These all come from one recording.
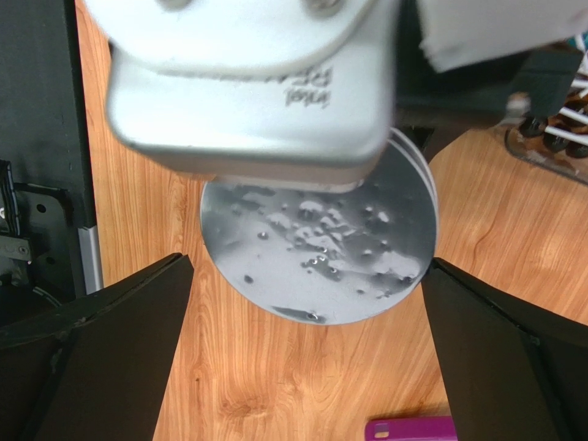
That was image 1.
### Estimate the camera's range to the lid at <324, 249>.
5.5 inches

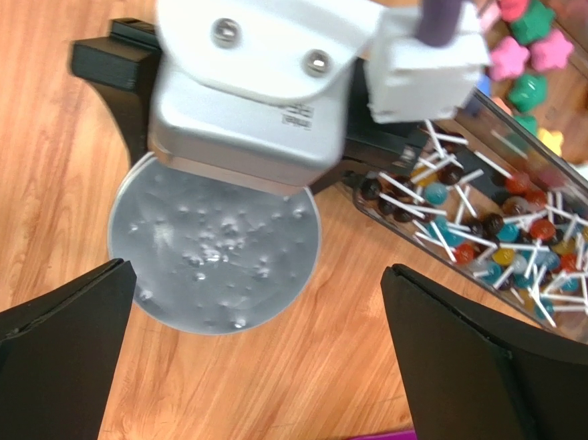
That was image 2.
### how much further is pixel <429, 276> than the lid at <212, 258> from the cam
6.0 inches

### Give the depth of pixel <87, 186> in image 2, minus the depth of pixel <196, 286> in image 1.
-1.6 inches

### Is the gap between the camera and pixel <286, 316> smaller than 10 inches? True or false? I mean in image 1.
true

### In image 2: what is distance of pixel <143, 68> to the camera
5.4 inches

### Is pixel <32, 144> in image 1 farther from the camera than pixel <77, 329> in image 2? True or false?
true

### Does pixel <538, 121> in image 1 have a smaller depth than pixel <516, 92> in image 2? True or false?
true

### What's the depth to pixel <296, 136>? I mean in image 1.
2.0 inches

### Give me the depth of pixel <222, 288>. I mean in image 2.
6.8 inches

